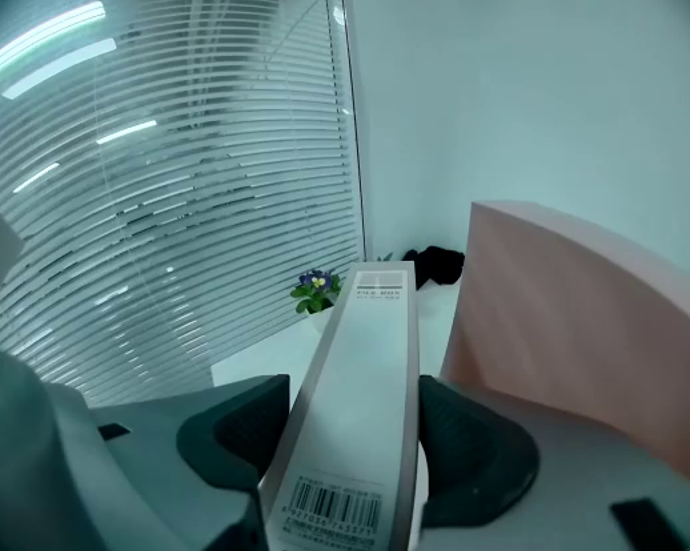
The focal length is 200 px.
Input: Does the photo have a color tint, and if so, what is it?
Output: Yes, a bluish-green tint.
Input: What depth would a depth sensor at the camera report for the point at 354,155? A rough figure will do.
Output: Around 48 cm
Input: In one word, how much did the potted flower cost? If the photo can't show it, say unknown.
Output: Unknown
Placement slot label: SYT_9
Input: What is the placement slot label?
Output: SYT_9
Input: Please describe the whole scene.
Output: A gripper with dark fingers holds a pale box with a barcode above a white surface. A small potted plant with purple and yellow flowers and a black item sit behind it, and a large pinkish object is on the right. Window blinds cover the left side, with a plain wall to the right.
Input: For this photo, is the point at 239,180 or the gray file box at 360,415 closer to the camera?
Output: The gray file box at 360,415
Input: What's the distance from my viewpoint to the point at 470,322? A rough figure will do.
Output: Around 13 cm
